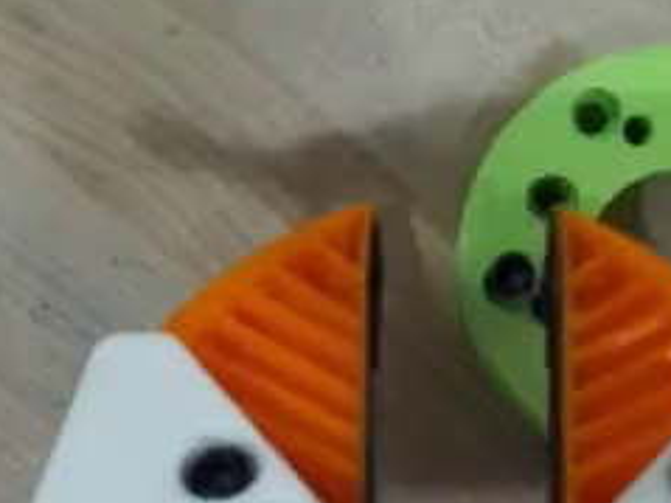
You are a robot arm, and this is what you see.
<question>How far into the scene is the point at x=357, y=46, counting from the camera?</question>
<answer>22.7 centimeters</answer>
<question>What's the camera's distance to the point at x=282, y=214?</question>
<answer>23.0 centimeters</answer>
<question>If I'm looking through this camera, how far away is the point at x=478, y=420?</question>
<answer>22.5 centimeters</answer>
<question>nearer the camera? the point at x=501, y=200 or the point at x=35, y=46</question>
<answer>the point at x=501, y=200</answer>
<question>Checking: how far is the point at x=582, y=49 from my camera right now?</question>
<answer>22.0 centimeters</answer>
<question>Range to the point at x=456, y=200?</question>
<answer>22.5 centimeters</answer>
